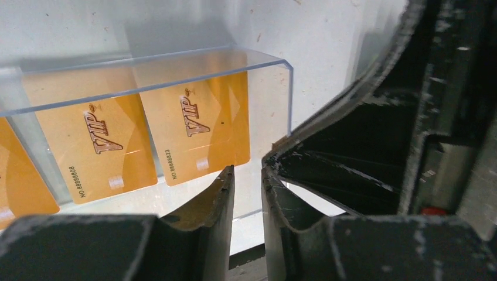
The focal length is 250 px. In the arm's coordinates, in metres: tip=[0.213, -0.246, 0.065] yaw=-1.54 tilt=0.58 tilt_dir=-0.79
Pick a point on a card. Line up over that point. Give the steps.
Card: pixel (26, 198)
Going straight down, the gripper lands at: (221, 141)
Error right in the image ≈ -0.125 m
Error up in the image ≈ -0.015 m
Image right, in the arm's axes = (cos(yaw), sin(yaw)) = (cos(-1.54), sin(-1.54)) = (0.031, -1.000)
Image up, in the arm's axes = (-sin(yaw), cos(yaw)) = (1.000, 0.031)
Move = error right × image right + error up × image up = -0.125 × (0.031, -1.000) + (-0.015) × (1.000, 0.031) = (-0.019, 0.125) m
New position = tip + move = (0.213, -0.246) + (-0.019, 0.125) = (0.194, -0.121) m
Distance to move = √((-0.019)² + 0.125²) = 0.126 m
Lined up before moving (within 0.02 m)? 0.126 ≥ 0.02, so no
